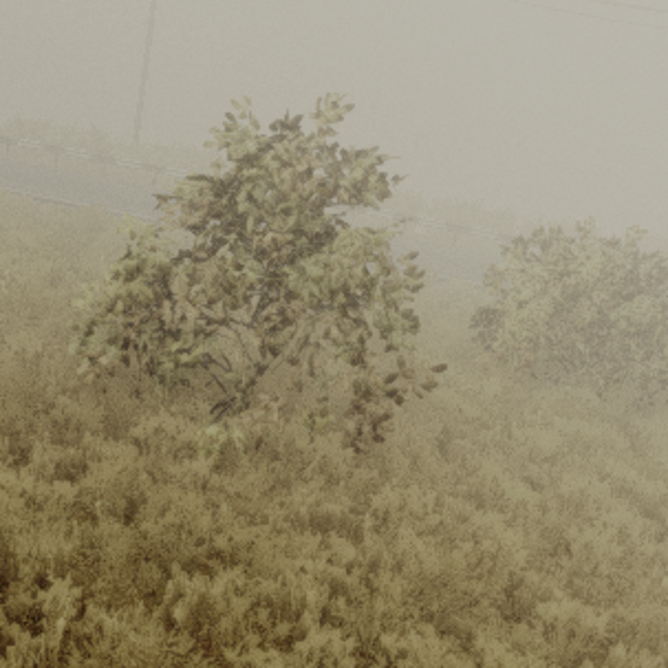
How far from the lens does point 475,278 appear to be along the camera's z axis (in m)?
20.7

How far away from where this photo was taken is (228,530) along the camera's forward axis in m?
5.92

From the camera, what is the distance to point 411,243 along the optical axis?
987 inches

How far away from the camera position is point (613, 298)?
11723mm

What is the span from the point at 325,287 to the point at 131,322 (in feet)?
7.70

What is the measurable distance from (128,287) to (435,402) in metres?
4.76

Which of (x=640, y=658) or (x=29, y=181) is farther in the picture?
(x=29, y=181)

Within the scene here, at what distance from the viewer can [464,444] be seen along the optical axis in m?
8.74

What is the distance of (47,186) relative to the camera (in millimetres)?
22268

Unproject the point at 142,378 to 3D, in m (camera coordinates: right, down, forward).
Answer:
(-2.38, 0.56, 8.64)

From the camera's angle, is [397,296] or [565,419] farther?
[565,419]

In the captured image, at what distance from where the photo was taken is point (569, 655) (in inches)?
218

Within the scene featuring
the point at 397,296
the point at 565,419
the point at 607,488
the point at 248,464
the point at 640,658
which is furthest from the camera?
the point at 565,419

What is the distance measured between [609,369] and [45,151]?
24049mm

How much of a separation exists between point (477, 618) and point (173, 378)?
14.2ft

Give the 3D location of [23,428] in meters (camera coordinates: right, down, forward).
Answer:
(-2.94, 0.91, 6.57)

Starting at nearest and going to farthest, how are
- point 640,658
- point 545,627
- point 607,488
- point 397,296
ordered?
1. point 640,658
2. point 545,627
3. point 607,488
4. point 397,296

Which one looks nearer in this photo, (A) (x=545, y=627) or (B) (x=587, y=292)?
(A) (x=545, y=627)

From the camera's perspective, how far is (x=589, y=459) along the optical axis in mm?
9029

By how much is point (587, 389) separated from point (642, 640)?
640cm

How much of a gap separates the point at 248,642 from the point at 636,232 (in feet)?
33.4

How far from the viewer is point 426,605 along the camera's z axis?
558cm

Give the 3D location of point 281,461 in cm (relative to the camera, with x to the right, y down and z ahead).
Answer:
(-56, 135, 729)
